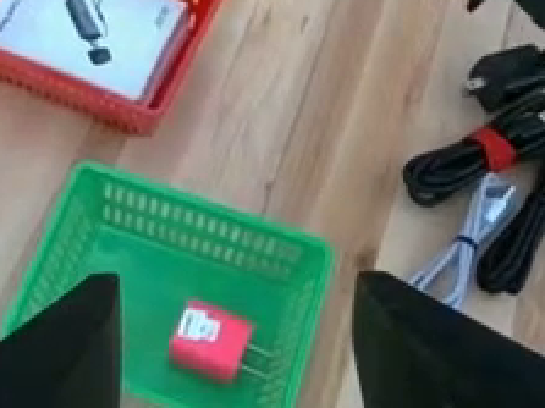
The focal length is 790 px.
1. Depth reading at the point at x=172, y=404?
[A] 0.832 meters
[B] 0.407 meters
[B] 0.407 meters
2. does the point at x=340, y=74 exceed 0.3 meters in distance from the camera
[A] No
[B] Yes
[B] Yes
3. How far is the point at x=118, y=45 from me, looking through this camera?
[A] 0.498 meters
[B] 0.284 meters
[A] 0.498 meters
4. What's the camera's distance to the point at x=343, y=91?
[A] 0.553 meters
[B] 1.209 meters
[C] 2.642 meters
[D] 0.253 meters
[A] 0.553 meters
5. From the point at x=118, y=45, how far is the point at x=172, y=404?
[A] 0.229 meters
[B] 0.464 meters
[A] 0.229 meters
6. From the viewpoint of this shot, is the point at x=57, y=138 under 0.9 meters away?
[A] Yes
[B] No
[A] Yes
